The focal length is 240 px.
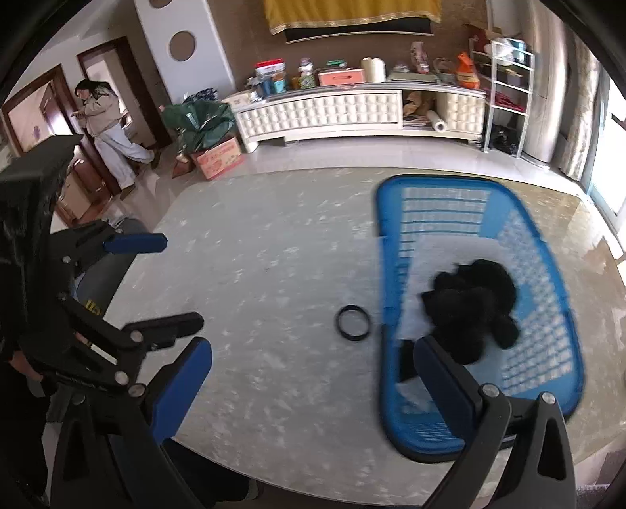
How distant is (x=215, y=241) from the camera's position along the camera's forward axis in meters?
0.44

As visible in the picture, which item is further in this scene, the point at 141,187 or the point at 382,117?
the point at 141,187

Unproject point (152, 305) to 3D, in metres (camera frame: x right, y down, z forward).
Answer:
(-0.299, 0.090, 0.373)

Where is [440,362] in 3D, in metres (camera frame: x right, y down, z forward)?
(0.049, 0.040, 0.077)

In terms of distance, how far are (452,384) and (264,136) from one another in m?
1.80

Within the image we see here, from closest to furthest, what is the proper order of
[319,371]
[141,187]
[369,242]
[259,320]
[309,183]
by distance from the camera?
[319,371] < [259,320] < [369,242] < [309,183] < [141,187]

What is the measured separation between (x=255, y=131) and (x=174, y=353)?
162.8cm

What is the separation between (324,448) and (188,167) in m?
2.08

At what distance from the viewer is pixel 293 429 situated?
0.22 meters

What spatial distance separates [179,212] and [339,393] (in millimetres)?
547

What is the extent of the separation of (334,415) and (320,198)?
14.59 inches

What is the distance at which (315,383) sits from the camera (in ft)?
0.83

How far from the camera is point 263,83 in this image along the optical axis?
128.5 centimetres

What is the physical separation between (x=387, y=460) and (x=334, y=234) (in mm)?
334

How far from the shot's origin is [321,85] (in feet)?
4.03

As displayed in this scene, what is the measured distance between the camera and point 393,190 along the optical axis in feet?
0.85

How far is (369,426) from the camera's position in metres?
0.21

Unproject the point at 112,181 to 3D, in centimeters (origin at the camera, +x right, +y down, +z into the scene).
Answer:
(-245.2, -94.0, 213.3)

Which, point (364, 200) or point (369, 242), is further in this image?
point (364, 200)

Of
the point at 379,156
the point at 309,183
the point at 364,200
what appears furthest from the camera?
the point at 379,156

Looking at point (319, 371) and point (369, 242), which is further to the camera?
point (369, 242)

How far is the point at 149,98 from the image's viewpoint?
2.18m

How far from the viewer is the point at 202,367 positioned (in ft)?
0.28
